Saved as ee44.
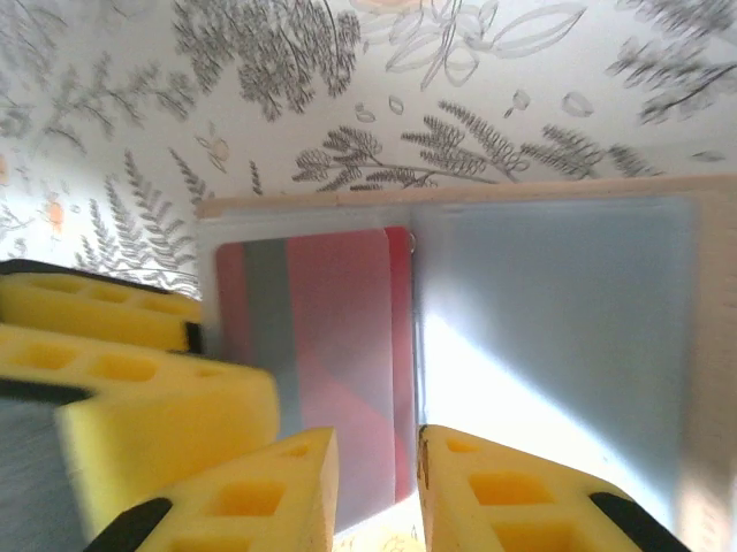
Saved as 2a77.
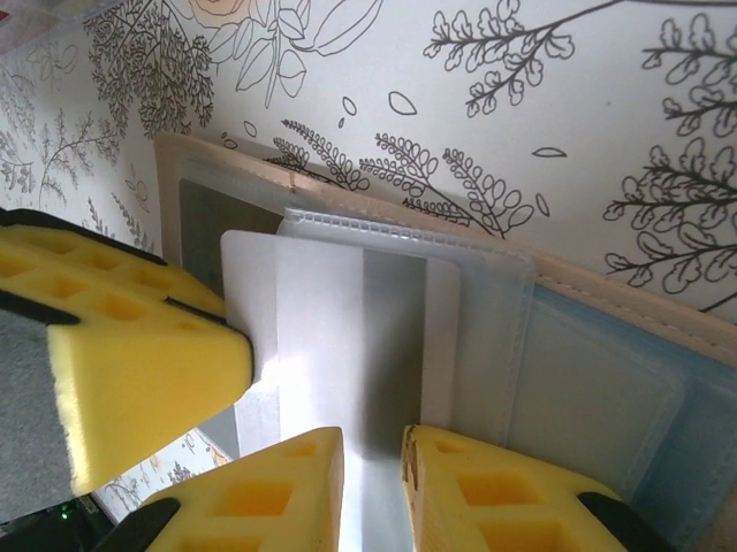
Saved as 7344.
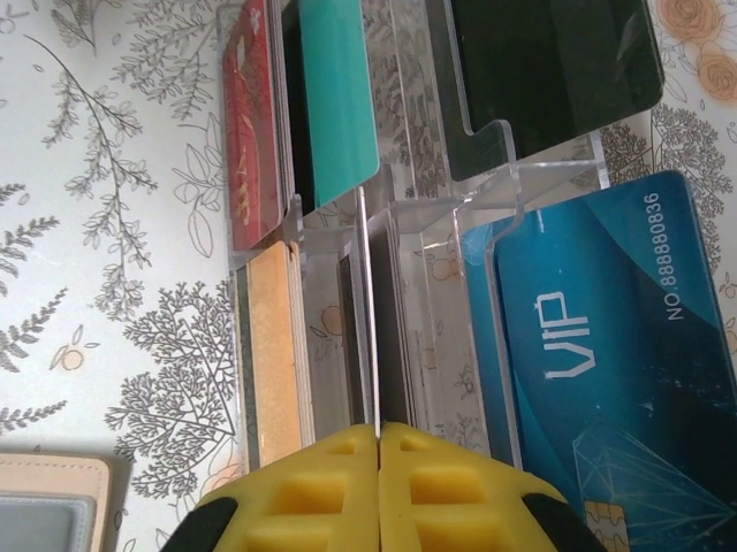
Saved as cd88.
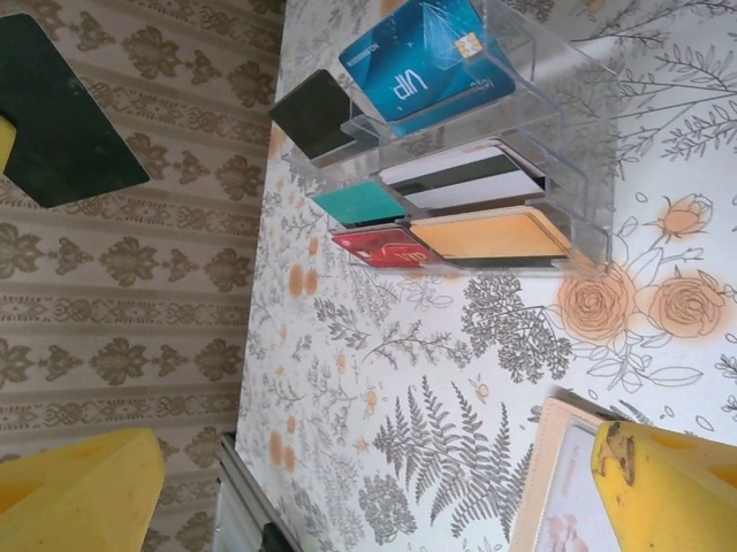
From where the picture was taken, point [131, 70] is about 58.7 cm away.
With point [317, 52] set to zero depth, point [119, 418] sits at 10.5 cm.
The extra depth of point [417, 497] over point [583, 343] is 9.4 cm.
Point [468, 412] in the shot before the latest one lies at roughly 18.7 cm from the camera.
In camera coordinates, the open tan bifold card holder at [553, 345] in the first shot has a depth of 10.9 cm.
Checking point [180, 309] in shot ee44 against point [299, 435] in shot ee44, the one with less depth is point [299, 435] in shot ee44.
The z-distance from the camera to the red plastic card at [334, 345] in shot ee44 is 11.0 cm.
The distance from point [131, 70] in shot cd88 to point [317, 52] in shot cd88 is 26.1 cm.
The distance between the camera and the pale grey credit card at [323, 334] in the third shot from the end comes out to 9.6 cm.
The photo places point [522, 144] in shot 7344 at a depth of 11.3 cm.
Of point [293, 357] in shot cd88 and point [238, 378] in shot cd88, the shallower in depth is point [293, 357] in shot cd88.
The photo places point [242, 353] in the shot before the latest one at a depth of 16.9 cm.
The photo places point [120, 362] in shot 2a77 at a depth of 8.3 cm.
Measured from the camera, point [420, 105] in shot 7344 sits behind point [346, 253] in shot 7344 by 5.6 cm.
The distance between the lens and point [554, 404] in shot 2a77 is 7.5 cm.
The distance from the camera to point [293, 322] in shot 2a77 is 9.9 cm.
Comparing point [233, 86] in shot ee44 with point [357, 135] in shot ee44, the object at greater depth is point [233, 86] in shot ee44.
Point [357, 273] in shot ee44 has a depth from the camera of 11.2 cm.
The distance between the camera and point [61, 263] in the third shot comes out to 17.6 cm.
